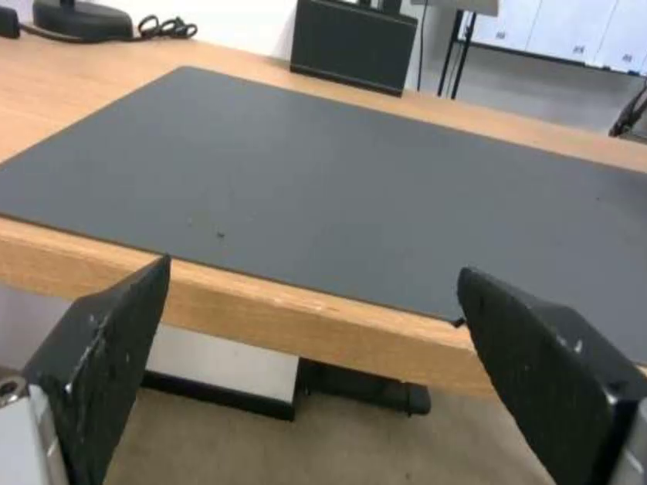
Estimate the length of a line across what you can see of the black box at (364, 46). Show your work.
Real size ≈ 19.8 cm
Edges: (294, 31), (409, 57)
Apparent size = sqrt((409 - 294)^2 + (57 - 31)^2) = 118 px
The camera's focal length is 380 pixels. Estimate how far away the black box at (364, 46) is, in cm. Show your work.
Distance = focal length * real size / apparent size = 380 * 19.8 / 118 = 63.8 cm
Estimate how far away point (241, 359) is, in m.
1.106
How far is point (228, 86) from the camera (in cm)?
48.6
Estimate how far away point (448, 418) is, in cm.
126.1
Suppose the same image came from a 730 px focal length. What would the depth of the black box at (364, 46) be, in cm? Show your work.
Distance = focal length * real size / apparent size = 730 * 19.8 / 118 = 122.5 cm
